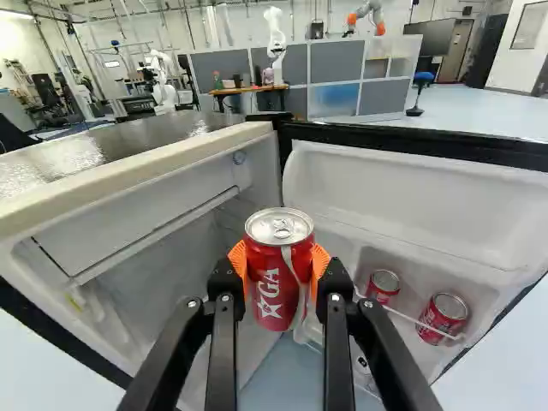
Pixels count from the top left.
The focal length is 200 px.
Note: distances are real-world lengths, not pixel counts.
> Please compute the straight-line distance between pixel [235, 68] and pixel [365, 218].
My estimate is 3388 millimetres.
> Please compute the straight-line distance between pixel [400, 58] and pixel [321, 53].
My estimate is 1322 millimetres.
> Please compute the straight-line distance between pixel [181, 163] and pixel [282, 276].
My estimate is 231 millimetres.
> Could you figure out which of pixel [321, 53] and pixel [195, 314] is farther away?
That would be pixel [321, 53].
